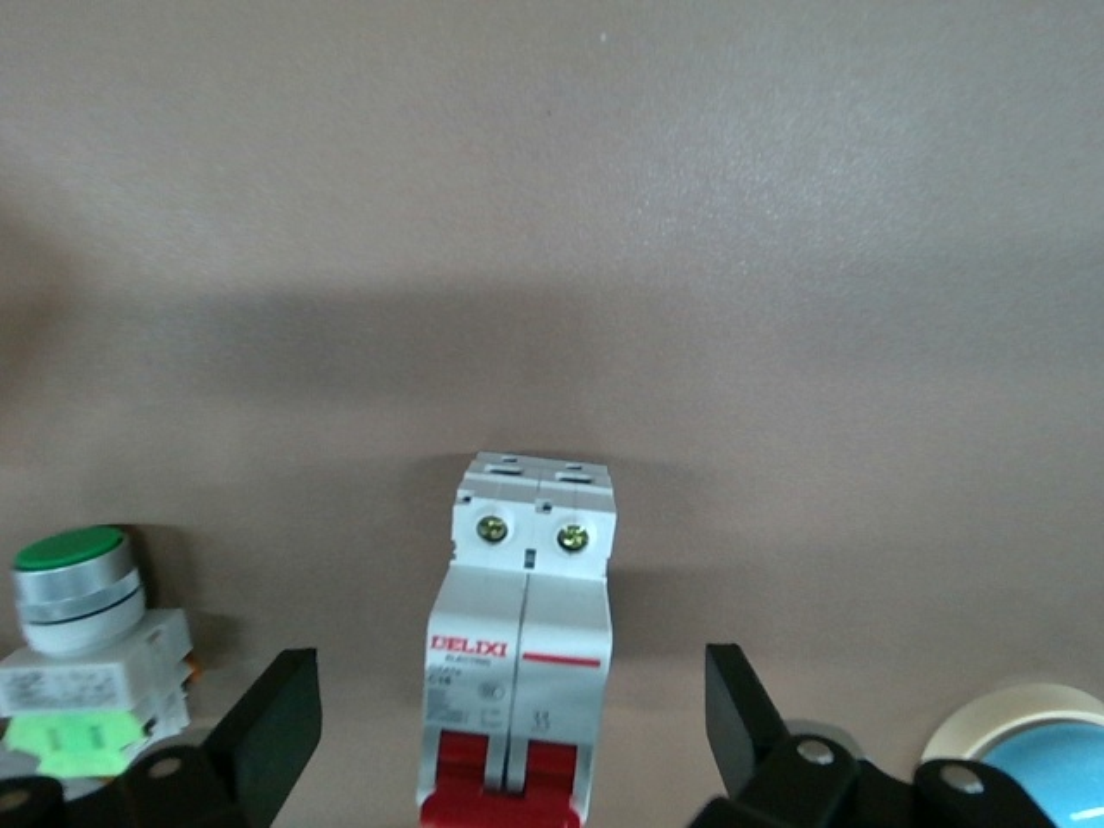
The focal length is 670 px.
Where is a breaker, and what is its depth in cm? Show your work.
Location: (520, 637)
Edge pixels: (426, 638), (611, 648)
Span in pixels = √((611 - 426)² + (648 - 638)²) = 185 px
Physical span ≈ 3.6 cm
Distance = focal length × physical span / span in pixels = 670 × 3.6 / 185 = 13.0 cm
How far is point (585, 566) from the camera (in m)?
0.148
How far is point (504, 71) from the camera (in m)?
0.165
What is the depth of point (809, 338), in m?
0.178
